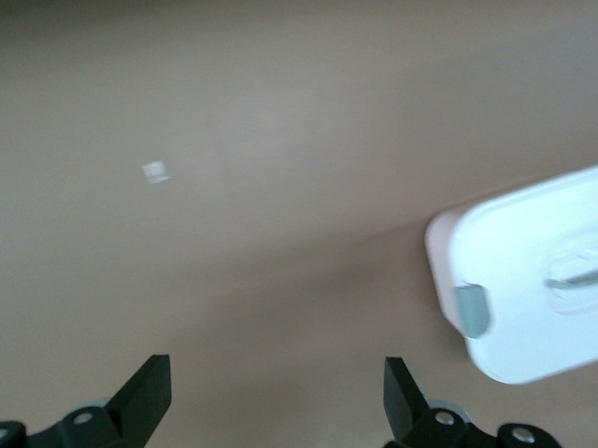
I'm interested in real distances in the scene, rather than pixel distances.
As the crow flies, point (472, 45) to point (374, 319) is 44.4 centimeters.
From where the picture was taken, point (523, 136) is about 56.0 centimeters away.
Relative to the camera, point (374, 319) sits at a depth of 58.2 centimeters.
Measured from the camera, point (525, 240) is 45.3 centimeters away.
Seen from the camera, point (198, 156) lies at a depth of 52.1 centimeters.
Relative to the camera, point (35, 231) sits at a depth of 51.6 centimeters.
